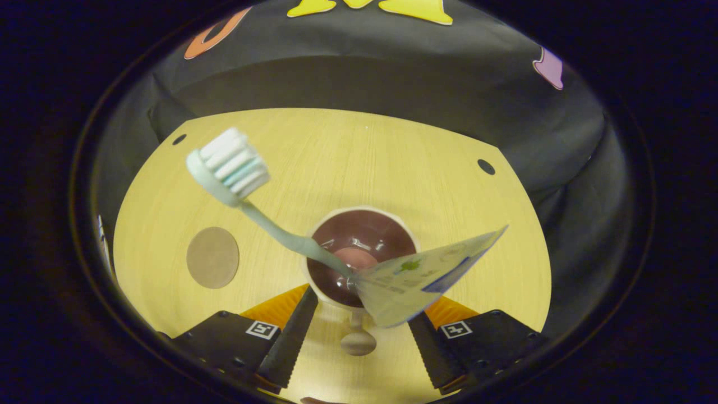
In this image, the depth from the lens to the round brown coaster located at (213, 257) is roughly 15.5 cm.
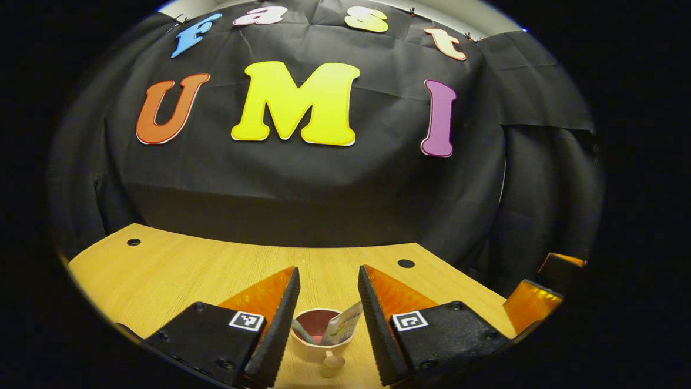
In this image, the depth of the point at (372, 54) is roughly 44.8 cm.
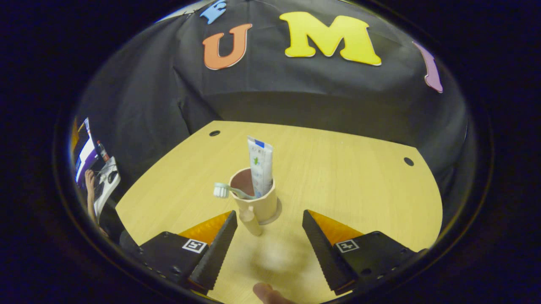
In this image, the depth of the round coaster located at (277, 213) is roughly 22.8 cm.
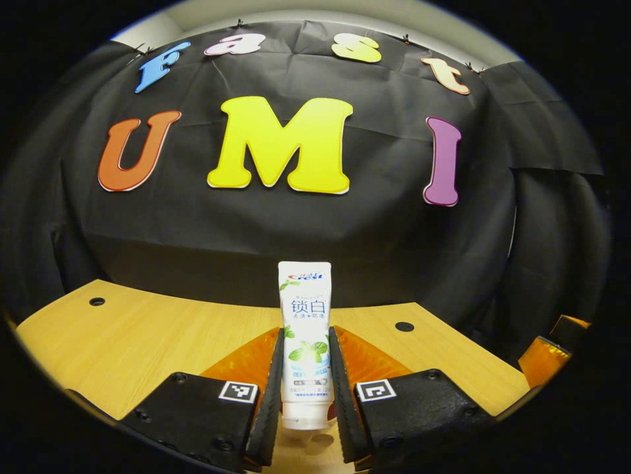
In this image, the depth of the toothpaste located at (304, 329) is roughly 11.5 cm.
